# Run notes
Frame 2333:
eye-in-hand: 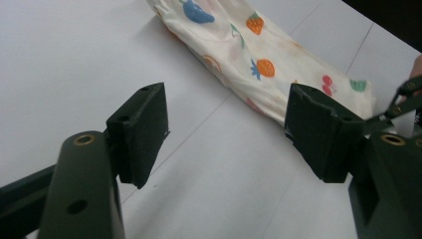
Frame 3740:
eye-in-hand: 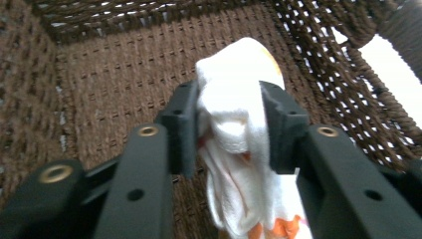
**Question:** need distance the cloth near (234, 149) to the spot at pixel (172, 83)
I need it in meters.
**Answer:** 0.139m

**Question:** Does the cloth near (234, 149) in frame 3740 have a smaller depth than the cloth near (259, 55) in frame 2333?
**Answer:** Yep

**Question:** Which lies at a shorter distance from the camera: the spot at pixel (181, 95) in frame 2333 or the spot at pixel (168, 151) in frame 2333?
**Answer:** The spot at pixel (168, 151) in frame 2333

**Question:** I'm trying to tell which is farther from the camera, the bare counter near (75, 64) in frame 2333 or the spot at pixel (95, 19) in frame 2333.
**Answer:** The spot at pixel (95, 19) in frame 2333

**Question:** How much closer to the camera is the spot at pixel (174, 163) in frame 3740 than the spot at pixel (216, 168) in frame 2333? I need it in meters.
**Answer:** 0.089m

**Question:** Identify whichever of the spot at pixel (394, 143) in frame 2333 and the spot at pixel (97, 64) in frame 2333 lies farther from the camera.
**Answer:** The spot at pixel (97, 64) in frame 2333

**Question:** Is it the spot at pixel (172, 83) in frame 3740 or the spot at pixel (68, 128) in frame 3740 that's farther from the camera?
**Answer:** The spot at pixel (172, 83) in frame 3740

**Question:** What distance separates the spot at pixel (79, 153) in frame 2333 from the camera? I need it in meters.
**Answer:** 0.068m

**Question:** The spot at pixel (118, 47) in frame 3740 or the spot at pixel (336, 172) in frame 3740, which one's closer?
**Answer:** The spot at pixel (336, 172) in frame 3740

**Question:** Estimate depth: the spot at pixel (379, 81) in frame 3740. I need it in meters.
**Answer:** 0.173m

